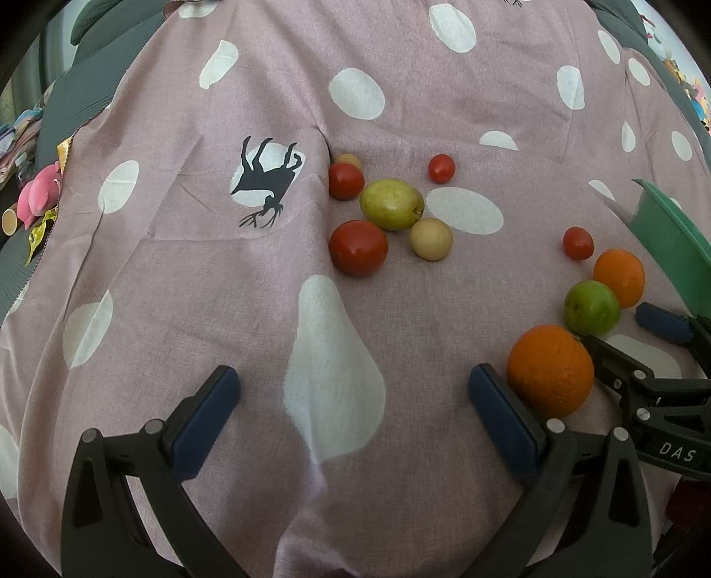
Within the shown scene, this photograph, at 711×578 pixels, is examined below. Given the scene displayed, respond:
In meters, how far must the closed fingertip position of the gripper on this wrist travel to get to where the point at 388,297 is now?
0.037

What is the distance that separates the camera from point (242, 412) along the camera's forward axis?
0.097 metres

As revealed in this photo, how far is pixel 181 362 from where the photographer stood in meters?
0.110

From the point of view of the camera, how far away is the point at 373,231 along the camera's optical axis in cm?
14.2

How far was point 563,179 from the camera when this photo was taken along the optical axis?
21.8cm

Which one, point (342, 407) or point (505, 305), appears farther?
point (505, 305)

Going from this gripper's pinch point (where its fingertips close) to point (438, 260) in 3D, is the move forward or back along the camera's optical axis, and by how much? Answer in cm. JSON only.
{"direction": "forward", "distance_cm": 3.1}

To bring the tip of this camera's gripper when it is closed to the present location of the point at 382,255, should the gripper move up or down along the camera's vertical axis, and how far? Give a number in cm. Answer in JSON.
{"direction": "up", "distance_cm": 5.4}

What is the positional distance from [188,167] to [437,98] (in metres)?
0.292

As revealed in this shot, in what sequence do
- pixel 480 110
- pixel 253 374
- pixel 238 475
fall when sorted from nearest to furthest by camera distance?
1. pixel 238 475
2. pixel 253 374
3. pixel 480 110

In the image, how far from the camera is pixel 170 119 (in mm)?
213

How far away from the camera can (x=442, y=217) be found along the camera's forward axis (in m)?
0.195

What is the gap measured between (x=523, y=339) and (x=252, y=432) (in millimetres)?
113

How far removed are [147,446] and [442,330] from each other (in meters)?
0.130

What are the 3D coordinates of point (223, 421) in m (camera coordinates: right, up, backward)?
(-0.050, -0.049, -0.086)

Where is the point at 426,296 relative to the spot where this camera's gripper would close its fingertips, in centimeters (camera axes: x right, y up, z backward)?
(3.8, 3.2, -1.2)

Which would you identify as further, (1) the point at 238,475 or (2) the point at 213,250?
(2) the point at 213,250

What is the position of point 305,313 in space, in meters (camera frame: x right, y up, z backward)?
(-0.019, -0.008, -0.102)

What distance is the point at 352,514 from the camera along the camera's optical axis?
68mm

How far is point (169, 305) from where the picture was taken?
0.436 ft

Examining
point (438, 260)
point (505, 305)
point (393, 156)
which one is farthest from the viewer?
point (393, 156)

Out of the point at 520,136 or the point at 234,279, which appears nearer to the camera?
the point at 234,279

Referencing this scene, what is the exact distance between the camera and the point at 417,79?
250 millimetres

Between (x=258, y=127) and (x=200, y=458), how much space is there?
259mm

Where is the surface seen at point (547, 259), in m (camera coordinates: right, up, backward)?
(0.143, 0.024, -0.167)

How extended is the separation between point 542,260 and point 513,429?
0.147 m

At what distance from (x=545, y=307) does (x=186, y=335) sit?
0.669 ft
